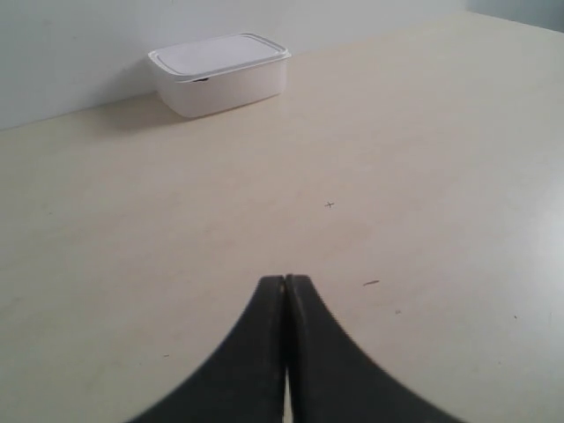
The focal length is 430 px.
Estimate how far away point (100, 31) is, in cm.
58.8
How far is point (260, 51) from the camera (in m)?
0.628
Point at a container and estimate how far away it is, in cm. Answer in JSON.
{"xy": [221, 74], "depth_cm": 58.0}
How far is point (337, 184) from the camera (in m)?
0.463
